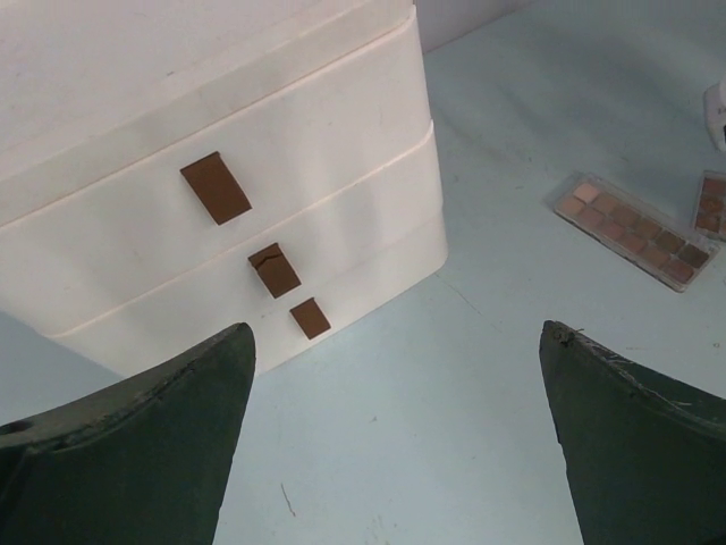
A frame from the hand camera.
The long palette: how long?
A. 13.3 cm B. 8.4 cm
A
Please tell me whether the long palette or the cream drawer box is farther from the camera.
A. the long palette B. the cream drawer box
A
